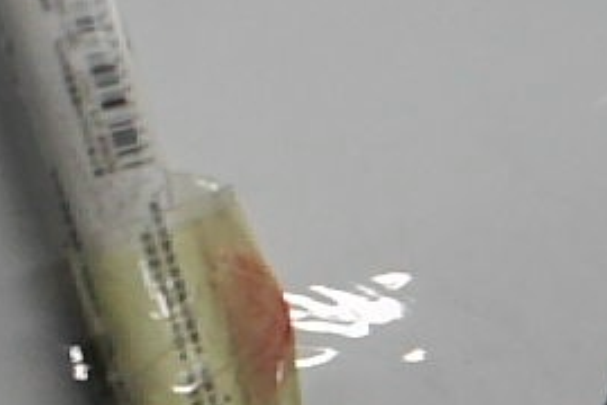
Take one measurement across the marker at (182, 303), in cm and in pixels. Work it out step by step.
Physical size ≈ 2.9 cm
Edge pixels: (87, 336), (272, 273)
Size in the image = sqrt((272 - 87)^2 + (336 - 273)^2) = 195 px
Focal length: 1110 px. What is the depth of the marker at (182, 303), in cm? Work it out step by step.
Depth = focal length * physical size / size in the image = 1110 * 2.9 / 195 = 16.5 cm
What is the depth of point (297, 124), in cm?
17.4
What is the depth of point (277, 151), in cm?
17.3
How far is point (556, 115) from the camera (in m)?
0.189
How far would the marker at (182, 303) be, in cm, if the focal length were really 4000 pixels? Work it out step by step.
Depth = focal length * physical size / size in the image = 4000 * 2.9 / 195 = 59.5 cm
